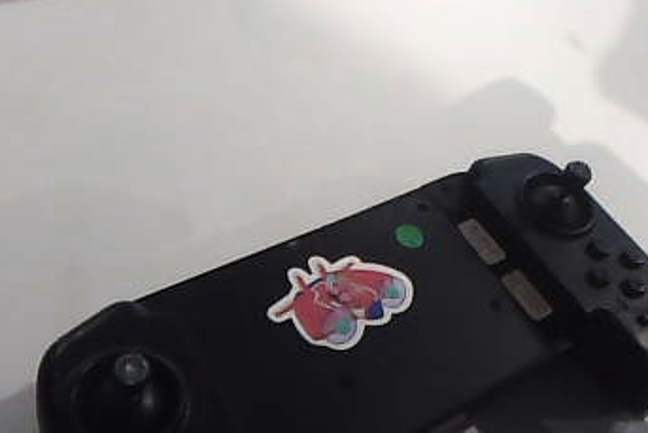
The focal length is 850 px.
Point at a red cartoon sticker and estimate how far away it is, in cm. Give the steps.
Pixel: (346, 297)
Edge pixels: (288, 274), (386, 323)
Size in pixels = sqrt((386 - 288)^2 + (323 - 274)^2) = 110 px
Actual size: about 3.7 cm
Distance from the camera = focal length * actual size / size in pixels = 850 * 3.7 / 110 = 28.6 cm
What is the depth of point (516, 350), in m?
0.297
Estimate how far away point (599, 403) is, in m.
0.327
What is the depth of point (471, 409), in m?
0.283
